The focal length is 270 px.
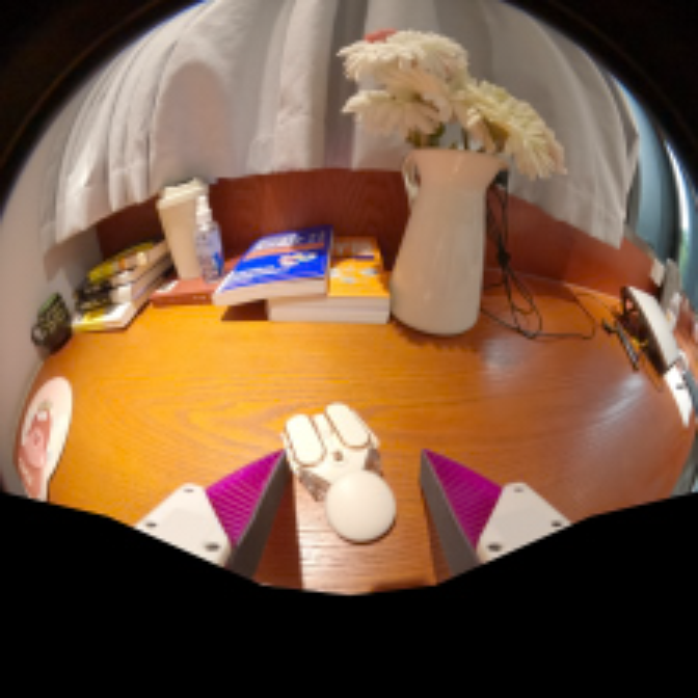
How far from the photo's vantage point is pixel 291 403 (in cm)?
24.3

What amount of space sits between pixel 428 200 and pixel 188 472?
34.8 cm

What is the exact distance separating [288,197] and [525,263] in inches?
19.55

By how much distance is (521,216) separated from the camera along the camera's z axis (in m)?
0.412

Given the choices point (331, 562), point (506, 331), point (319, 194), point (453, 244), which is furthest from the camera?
point (319, 194)

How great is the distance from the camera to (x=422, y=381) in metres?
0.267

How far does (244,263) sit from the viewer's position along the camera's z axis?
0.364 metres

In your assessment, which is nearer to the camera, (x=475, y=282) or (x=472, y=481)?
(x=472, y=481)

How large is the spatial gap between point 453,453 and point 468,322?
0.576ft

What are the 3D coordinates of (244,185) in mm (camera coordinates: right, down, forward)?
(-186, -288, 393)

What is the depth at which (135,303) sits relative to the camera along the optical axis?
34.1 cm

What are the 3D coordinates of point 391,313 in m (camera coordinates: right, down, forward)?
(0.054, -0.046, 0.351)

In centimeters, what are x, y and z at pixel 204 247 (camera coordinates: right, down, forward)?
(-20.9, -14.4, 33.2)

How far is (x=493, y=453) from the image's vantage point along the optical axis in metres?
0.201

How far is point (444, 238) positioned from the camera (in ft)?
0.860

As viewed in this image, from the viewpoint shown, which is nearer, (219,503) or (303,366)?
(219,503)

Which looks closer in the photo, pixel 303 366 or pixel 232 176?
pixel 303 366

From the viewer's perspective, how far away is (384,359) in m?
0.290

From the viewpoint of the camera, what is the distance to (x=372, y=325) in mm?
336

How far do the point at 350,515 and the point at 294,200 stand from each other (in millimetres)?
467

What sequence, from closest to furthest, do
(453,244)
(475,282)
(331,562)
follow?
(331,562), (453,244), (475,282)

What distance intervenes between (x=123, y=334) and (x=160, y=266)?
0.150 metres

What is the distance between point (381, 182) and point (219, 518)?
488 millimetres
